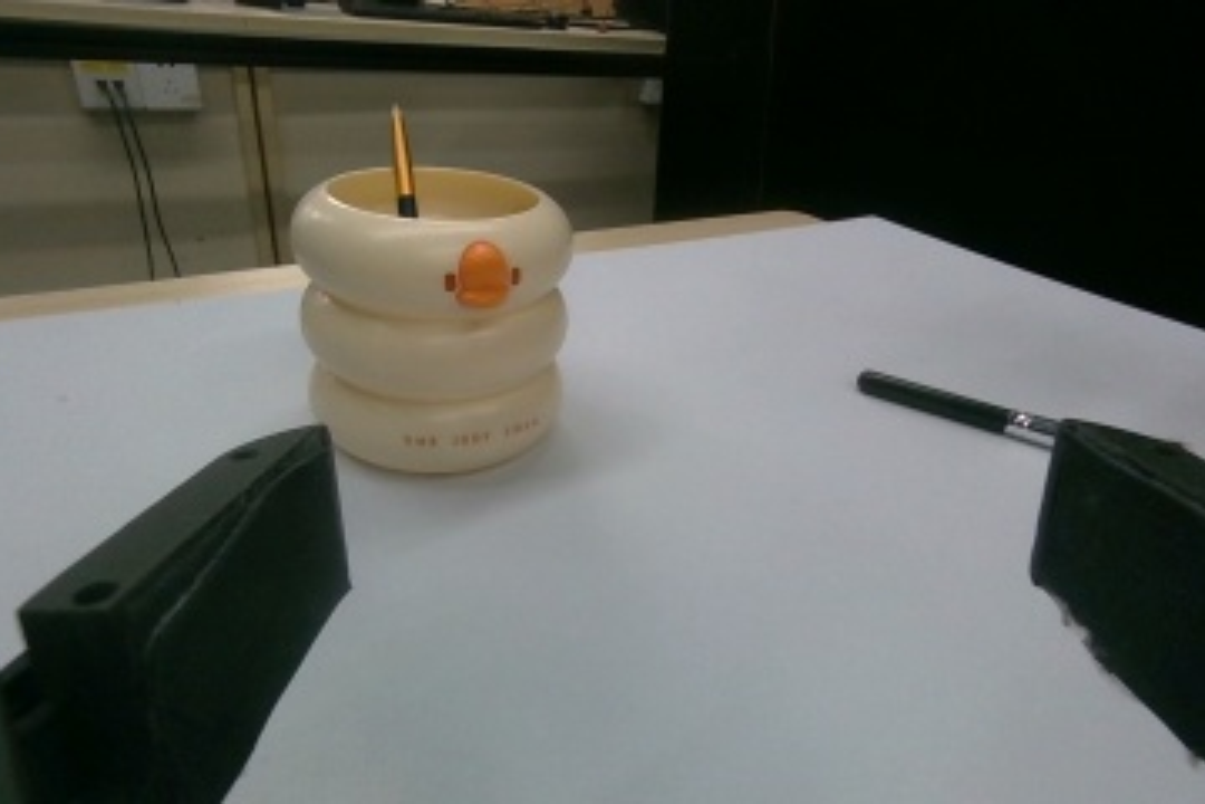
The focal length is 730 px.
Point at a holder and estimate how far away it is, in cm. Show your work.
Pixel: (430, 316)
Edges: (302, 319), (567, 319)
Apparent span = 567 - 302 = 265 px
Real span ≈ 9.7 cm
Distance from the camera = focal length · real span / apparent span = 730 · 9.7 / 265 = 26.7 cm
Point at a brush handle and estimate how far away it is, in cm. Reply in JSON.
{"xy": [952, 403], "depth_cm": 36.2}
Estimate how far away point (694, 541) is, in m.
0.263
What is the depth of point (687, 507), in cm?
28.0
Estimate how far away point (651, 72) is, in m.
1.357
